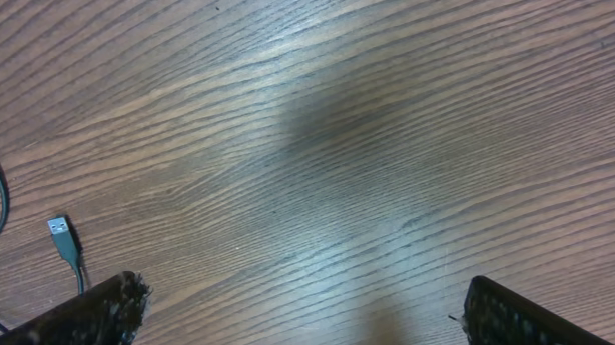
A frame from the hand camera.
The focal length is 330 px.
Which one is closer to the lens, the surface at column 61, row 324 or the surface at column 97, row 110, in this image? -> surface at column 61, row 324
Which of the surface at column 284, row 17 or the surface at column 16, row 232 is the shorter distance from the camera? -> surface at column 284, row 17
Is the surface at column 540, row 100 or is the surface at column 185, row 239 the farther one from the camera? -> surface at column 185, row 239
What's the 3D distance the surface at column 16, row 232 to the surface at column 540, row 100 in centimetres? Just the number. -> 43.9
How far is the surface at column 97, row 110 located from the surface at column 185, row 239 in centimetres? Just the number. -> 12.3
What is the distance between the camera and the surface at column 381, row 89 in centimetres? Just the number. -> 23.1
